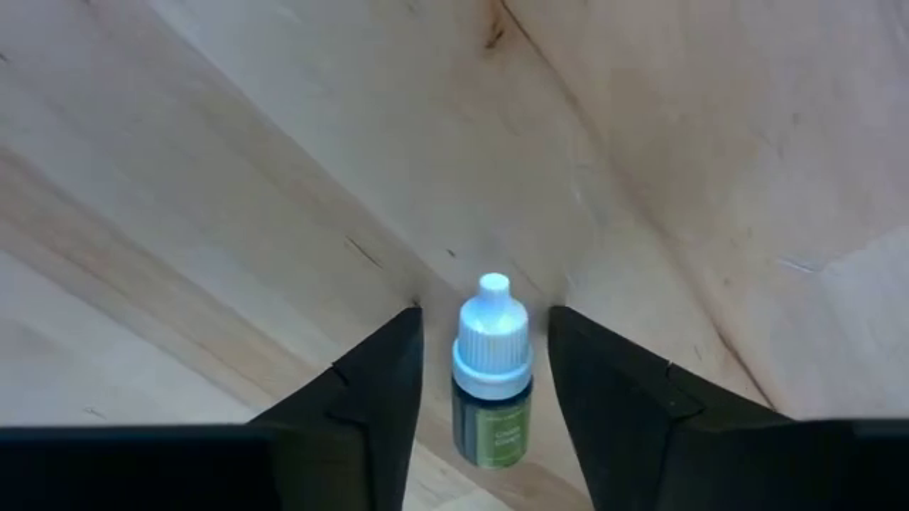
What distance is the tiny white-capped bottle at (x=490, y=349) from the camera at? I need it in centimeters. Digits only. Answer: 9.4
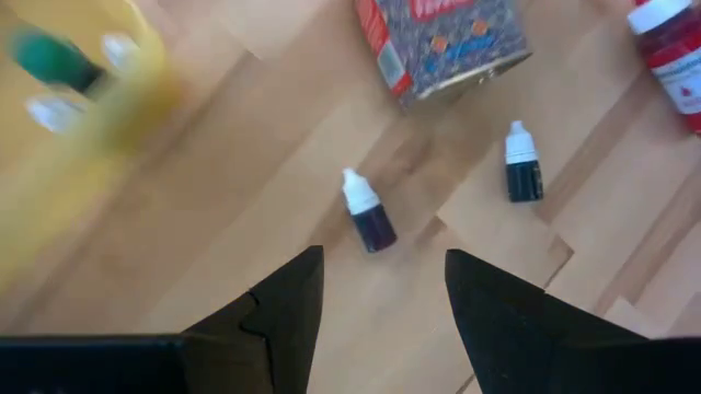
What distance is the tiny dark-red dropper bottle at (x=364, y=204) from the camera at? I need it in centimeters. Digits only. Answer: 19.6
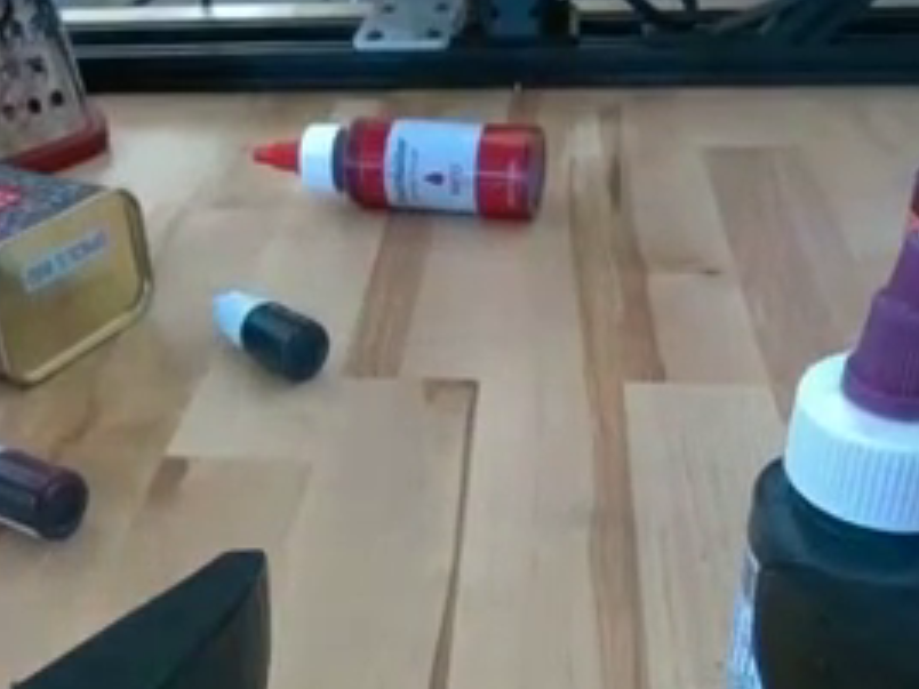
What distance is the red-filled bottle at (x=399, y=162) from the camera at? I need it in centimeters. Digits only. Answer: 43.3
